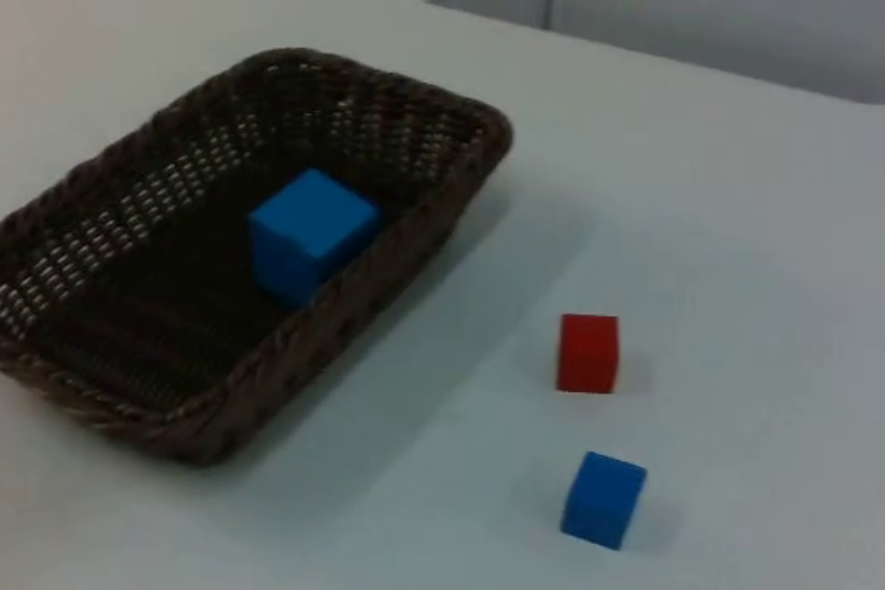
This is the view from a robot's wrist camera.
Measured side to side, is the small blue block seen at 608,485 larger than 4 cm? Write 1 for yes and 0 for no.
0

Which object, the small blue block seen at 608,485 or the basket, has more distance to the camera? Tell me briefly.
That would be the basket.

